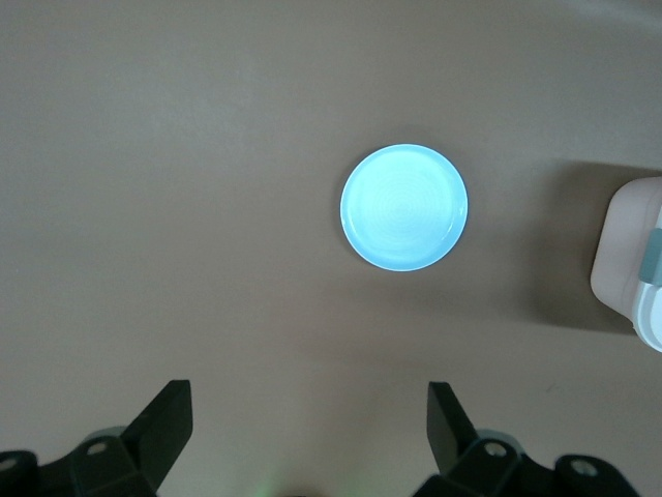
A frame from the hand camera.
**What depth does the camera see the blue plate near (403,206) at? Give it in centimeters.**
Roughly 59.9 cm

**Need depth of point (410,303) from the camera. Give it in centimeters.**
Roughly 63.4 cm

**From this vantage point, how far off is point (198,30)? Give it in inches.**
Roughly 21.9 in

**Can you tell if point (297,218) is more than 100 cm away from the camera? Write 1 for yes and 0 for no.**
0

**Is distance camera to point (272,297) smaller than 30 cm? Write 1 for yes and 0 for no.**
0

